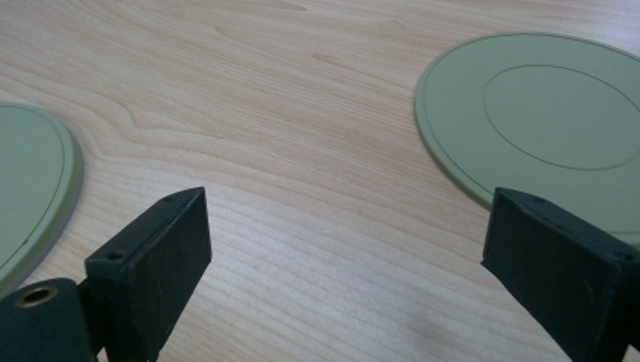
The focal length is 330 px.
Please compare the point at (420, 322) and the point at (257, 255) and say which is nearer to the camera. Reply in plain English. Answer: That's the point at (420, 322).
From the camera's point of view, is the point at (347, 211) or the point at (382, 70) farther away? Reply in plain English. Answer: The point at (382, 70), it's more distant.
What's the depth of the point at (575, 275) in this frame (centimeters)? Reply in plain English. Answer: It's 6.5 centimeters away.
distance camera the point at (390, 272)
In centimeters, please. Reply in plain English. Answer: I'd say 14.5 centimeters.
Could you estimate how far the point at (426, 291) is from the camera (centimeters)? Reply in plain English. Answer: Looks like 13.9 centimeters.
